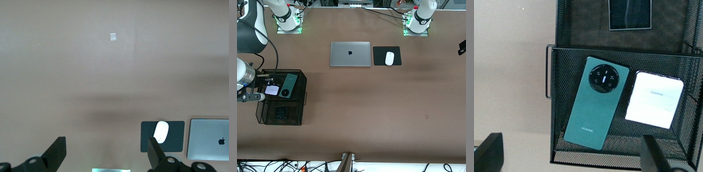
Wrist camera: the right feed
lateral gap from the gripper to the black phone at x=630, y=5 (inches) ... right 3.8
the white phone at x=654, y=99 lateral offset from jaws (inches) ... right 4.5
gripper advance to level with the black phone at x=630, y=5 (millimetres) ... 324
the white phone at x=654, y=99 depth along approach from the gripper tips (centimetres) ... 20.0
